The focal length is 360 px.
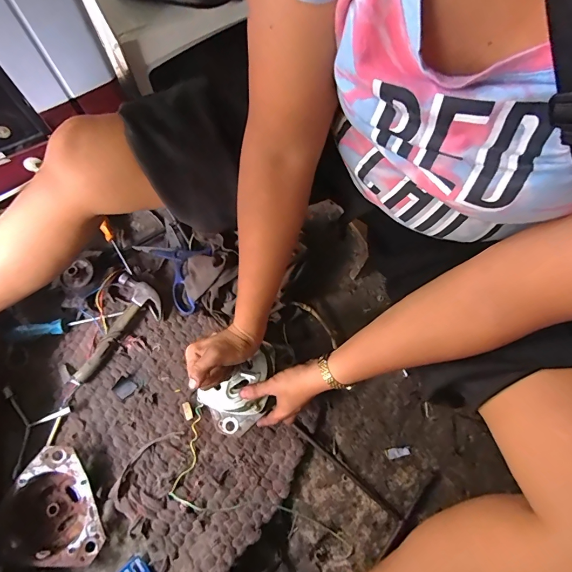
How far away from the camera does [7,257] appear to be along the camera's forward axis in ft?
1.495

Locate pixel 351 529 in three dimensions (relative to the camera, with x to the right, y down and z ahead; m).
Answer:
(0.101, 0.382, 0.586)

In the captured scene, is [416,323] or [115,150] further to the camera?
[115,150]

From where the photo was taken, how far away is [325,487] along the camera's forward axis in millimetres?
602

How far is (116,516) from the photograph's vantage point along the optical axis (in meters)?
0.569

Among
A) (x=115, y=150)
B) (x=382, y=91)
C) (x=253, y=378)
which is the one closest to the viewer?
(x=382, y=91)

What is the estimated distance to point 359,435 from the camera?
63.2 centimetres

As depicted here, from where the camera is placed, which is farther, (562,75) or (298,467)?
(298,467)

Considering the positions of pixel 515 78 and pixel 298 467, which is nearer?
pixel 515 78

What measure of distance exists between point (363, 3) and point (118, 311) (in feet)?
2.069

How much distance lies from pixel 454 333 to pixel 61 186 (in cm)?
46.7

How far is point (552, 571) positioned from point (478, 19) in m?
0.401

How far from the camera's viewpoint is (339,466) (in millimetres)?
608

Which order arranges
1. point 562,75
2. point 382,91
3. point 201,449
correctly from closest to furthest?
point 562,75
point 382,91
point 201,449

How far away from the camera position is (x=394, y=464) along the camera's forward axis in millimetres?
621

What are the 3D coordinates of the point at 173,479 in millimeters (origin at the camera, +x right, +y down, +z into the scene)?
(-178, 306, 575)

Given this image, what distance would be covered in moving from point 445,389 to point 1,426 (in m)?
0.711

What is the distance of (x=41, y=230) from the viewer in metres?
0.451

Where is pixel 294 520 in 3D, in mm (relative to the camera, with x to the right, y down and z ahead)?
(13, 369, 583)

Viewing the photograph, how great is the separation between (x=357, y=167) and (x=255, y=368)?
319 mm

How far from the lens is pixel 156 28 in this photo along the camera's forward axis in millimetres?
601

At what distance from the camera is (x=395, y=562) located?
41.5cm

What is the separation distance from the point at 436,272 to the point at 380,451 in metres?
0.361
